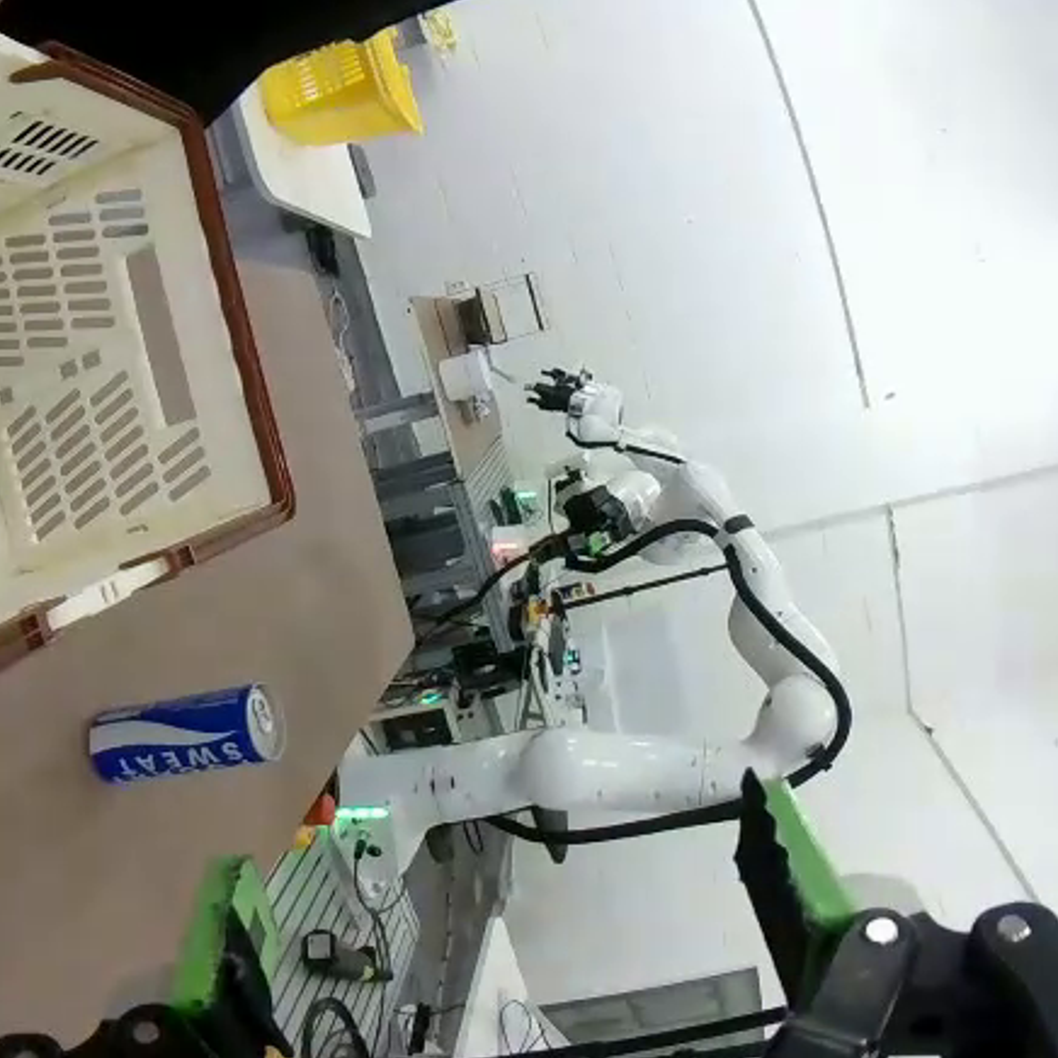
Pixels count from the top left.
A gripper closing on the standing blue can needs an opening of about 5 centimeters.
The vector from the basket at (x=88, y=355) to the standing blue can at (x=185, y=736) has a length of 25 centimeters.
